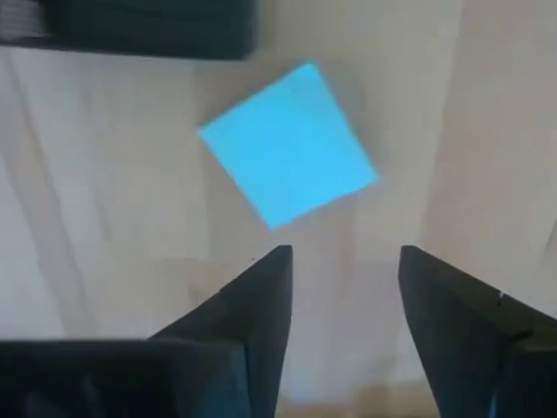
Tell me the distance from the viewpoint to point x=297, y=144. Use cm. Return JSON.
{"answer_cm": 21.6}
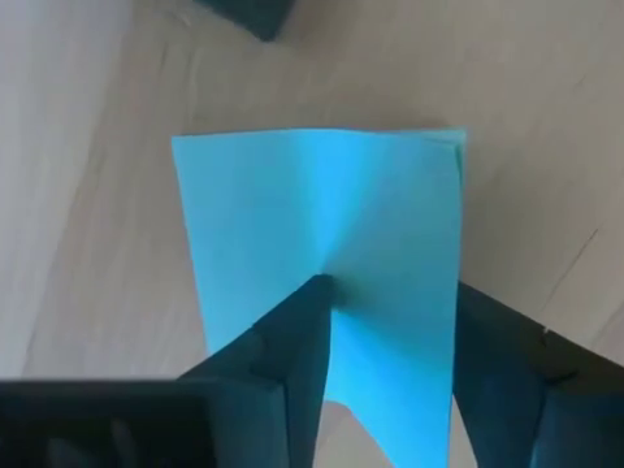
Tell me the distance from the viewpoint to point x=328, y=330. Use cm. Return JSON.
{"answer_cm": 9.4}
